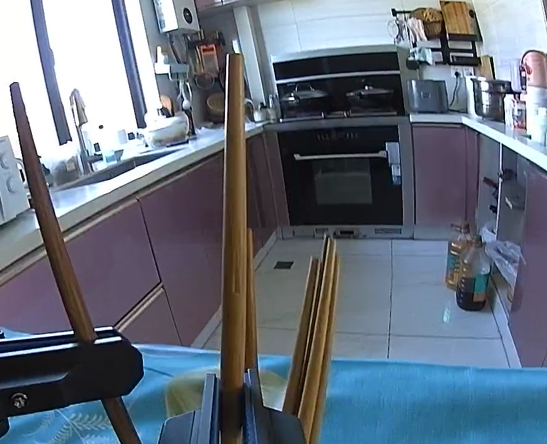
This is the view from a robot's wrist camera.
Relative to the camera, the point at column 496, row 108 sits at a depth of 167 centimeters.
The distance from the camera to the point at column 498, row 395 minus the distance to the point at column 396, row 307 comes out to -142 centimeters.
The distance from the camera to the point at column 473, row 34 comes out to 217 centimeters.
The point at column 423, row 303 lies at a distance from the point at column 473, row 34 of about 189 centimeters.
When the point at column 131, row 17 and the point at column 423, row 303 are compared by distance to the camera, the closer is the point at column 423, row 303.
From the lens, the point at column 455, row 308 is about 161 centimeters away.
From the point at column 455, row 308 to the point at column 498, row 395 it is 151 centimeters.
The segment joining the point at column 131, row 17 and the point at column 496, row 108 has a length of 213 centimeters.
